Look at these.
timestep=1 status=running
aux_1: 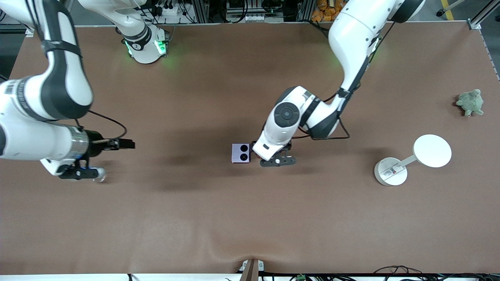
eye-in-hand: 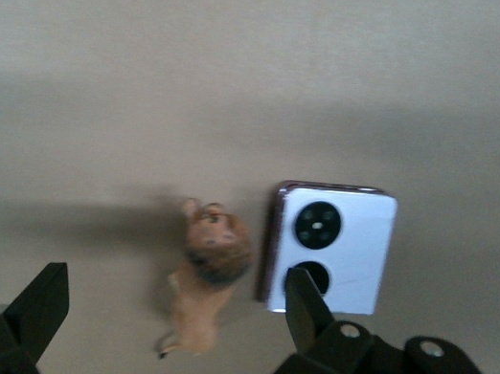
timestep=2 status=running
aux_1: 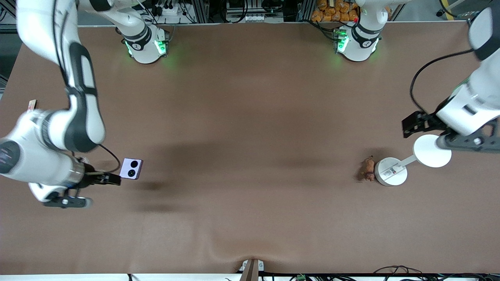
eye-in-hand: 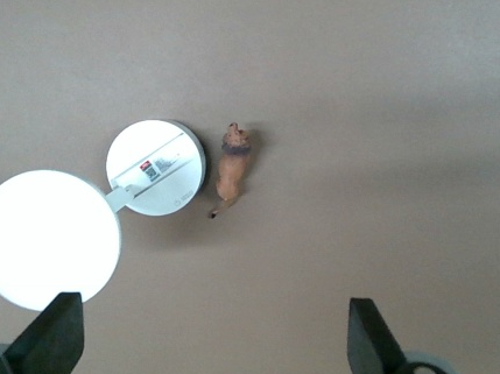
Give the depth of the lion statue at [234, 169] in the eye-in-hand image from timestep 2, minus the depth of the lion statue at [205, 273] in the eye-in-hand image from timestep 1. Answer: 350 mm
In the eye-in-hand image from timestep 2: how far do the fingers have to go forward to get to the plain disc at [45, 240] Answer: 200 mm
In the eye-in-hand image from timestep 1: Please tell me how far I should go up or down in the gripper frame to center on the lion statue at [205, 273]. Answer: up: 3 mm
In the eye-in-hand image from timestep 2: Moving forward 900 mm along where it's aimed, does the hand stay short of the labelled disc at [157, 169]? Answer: no
